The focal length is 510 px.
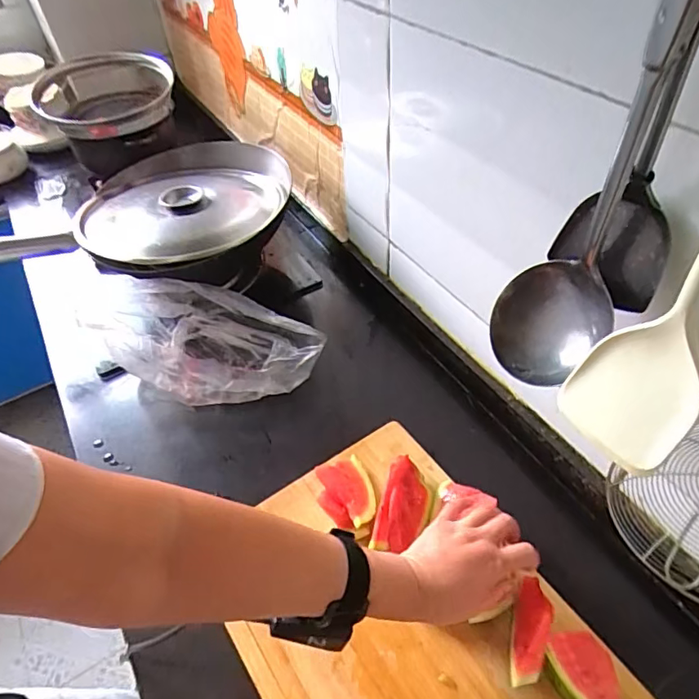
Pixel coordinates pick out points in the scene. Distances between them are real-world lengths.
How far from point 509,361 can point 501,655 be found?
0.287m

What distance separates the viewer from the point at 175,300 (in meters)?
0.791

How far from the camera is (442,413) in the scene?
0.756m

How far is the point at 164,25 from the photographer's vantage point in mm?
1241

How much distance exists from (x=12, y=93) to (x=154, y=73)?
47.9 centimetres

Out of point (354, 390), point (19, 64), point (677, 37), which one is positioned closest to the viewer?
point (677, 37)

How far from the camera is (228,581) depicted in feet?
1.117

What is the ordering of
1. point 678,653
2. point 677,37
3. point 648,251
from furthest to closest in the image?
1. point 678,653
2. point 648,251
3. point 677,37

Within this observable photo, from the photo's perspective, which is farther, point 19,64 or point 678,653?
point 19,64

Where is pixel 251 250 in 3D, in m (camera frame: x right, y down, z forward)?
(-0.163, -0.164, 0.849)

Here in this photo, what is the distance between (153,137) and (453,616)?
0.958 metres

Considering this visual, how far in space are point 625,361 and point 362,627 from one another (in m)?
0.357

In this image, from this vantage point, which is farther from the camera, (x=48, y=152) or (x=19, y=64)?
(x=19, y=64)

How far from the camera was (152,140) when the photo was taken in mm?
988

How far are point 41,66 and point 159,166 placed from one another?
0.739 metres

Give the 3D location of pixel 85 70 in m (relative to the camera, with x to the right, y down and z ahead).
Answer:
(-0.611, -0.645, 1.188)

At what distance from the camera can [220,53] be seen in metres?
0.997

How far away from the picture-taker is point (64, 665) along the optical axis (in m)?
0.542

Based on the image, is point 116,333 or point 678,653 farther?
point 116,333

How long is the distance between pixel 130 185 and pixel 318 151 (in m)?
0.355

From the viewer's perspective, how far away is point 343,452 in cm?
65.6

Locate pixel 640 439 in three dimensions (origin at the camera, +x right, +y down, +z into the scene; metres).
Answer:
(0.212, 0.066, 0.374)

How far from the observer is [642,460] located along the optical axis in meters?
0.373
